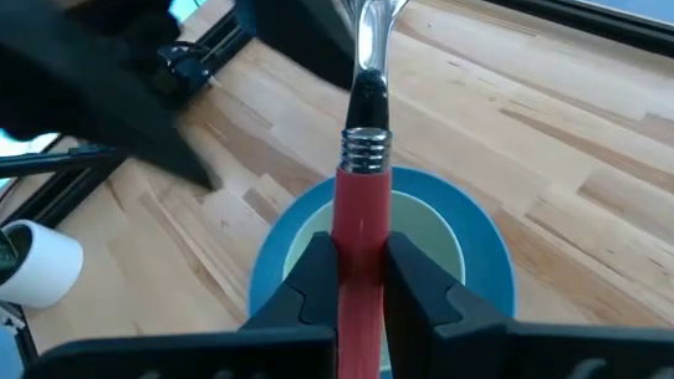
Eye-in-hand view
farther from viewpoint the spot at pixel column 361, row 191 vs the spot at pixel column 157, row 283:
The spot at pixel column 157, row 283
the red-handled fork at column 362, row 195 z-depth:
3.8 in
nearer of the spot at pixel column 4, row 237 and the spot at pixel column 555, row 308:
The spot at pixel column 555, row 308
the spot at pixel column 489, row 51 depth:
19.8 in
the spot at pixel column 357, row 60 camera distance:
3.8 in
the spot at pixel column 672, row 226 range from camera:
14.1 in
